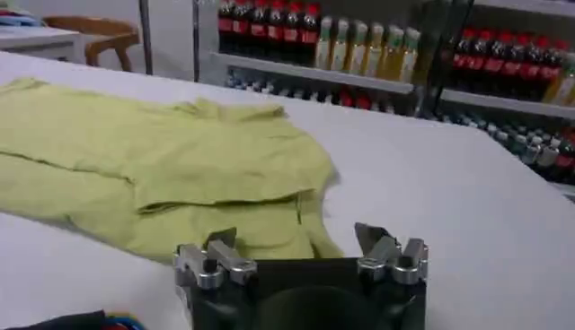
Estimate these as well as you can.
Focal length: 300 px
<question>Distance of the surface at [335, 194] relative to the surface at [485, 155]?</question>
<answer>About 302 millimetres</answer>
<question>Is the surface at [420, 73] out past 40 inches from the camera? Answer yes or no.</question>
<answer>Yes</answer>
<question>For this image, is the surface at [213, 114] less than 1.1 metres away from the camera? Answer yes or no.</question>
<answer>Yes</answer>
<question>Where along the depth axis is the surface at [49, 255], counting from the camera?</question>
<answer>About 207 millimetres</answer>
